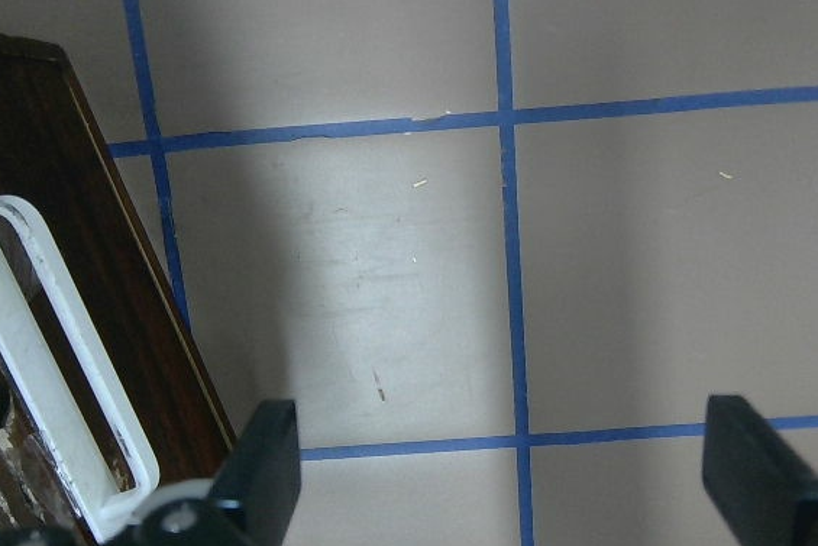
### How far must you still advance to be level with the white handle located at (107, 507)?
(a) 9.6 centimetres
(b) 14.7 centimetres
(c) 6.3 centimetres
b

### Where does the white handle sit, left or right, with respect to the gripper?
(a) left
(b) right
a

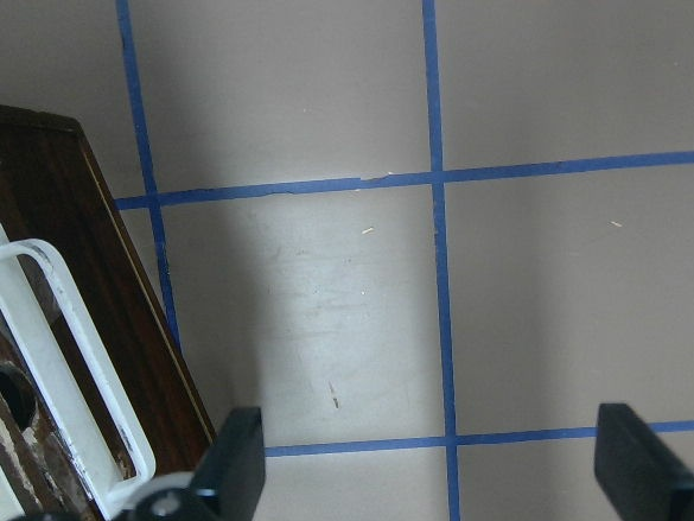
### How far must you still advance to be level with the white handle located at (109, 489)?
(a) 48.9 centimetres
(b) 88.3 centimetres
(c) 15.0 centimetres
(d) 27.1 centimetres
c

### Where does the white handle sit, left or right, with respect to the gripper?
(a) right
(b) left
b

